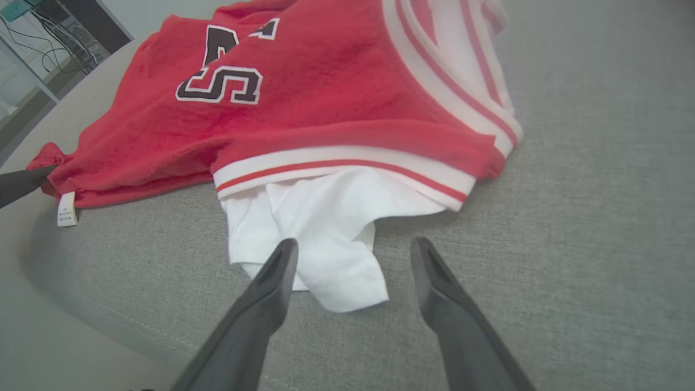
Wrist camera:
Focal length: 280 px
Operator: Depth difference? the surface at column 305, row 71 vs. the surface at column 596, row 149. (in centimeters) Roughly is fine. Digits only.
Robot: 4
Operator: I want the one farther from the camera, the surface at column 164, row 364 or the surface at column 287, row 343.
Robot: surface at column 164, row 364
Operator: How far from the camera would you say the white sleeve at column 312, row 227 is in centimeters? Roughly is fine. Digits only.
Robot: 13
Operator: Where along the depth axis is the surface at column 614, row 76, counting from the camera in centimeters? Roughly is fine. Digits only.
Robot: 15
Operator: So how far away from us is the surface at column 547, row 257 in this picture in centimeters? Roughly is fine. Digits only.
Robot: 11
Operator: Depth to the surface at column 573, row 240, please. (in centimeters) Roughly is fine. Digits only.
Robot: 11
